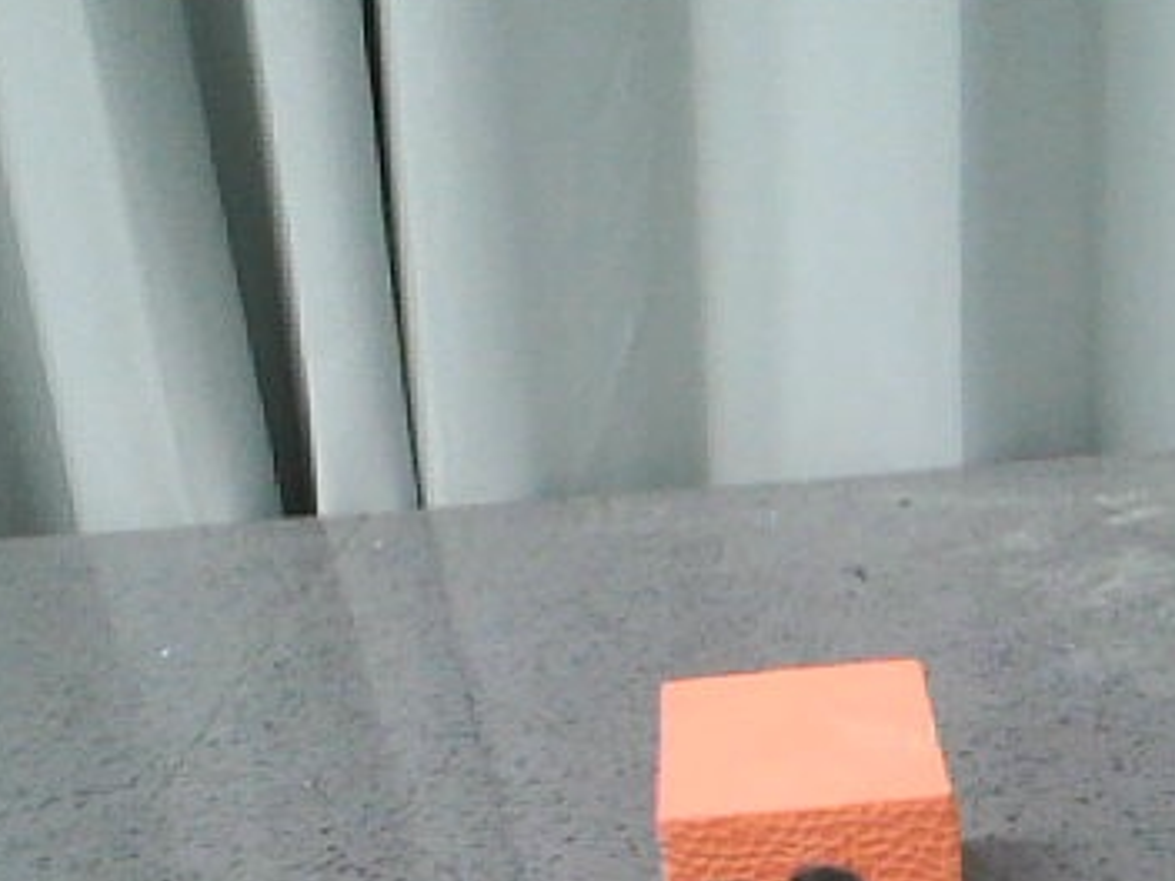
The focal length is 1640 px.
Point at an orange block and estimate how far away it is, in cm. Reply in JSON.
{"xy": [792, 772], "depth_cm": 32.9}
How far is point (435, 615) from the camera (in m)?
0.584
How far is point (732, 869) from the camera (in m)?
0.321
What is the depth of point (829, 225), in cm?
66.0
